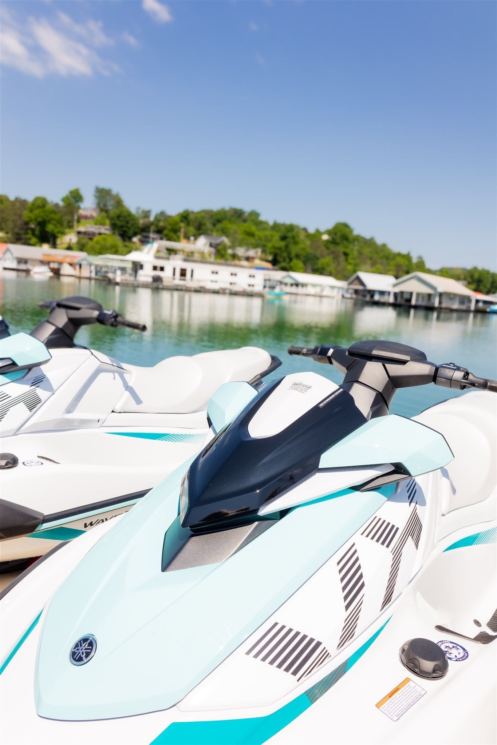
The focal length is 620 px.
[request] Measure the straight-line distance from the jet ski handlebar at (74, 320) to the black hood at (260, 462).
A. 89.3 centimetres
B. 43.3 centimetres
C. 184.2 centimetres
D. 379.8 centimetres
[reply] C
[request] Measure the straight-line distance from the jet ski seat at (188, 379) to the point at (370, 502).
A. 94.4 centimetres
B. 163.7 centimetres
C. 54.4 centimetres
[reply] B
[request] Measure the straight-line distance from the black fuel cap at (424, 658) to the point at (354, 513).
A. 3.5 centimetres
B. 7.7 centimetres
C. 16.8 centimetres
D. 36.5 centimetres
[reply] D
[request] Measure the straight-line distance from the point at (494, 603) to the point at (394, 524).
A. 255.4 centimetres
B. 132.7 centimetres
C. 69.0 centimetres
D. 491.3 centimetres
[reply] C
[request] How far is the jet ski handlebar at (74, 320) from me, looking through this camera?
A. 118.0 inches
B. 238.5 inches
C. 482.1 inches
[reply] A
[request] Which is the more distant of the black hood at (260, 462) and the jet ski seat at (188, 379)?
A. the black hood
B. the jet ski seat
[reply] B
